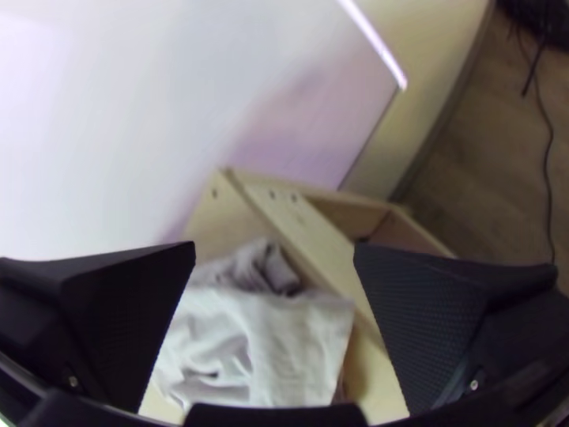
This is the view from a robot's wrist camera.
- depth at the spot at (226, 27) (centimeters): 22
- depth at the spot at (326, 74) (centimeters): 34
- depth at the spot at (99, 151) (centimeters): 22
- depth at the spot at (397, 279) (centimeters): 8
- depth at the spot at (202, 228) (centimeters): 29
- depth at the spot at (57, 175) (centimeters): 20
